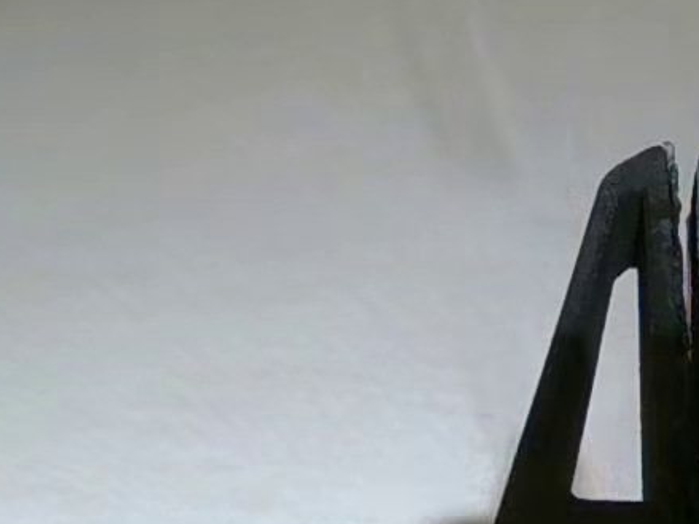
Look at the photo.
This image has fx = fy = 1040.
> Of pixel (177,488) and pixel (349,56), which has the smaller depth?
pixel (177,488)
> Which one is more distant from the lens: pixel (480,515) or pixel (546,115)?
pixel (546,115)
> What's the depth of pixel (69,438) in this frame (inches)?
17.2
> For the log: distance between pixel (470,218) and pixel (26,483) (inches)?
7.9
